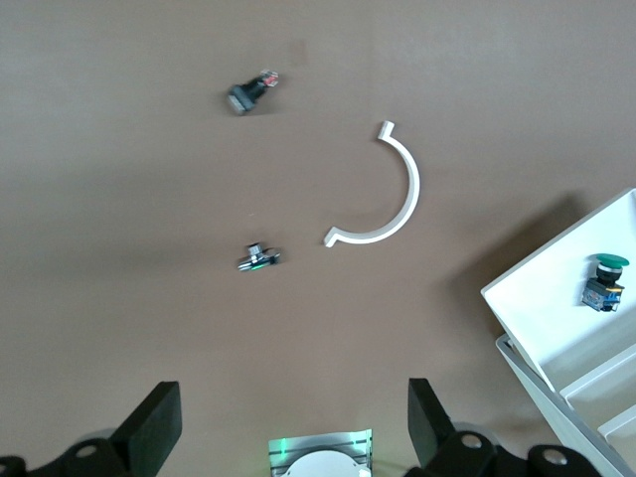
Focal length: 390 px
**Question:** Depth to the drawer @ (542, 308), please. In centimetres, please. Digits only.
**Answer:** 56.3

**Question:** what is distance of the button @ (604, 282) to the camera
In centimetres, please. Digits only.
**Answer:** 53.3

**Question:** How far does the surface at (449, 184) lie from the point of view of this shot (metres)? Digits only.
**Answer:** 0.573

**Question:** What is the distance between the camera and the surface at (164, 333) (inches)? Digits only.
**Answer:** 23.8

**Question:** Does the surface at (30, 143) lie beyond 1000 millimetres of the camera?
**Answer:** No

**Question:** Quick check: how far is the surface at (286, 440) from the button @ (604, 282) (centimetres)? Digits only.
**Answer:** 58.0

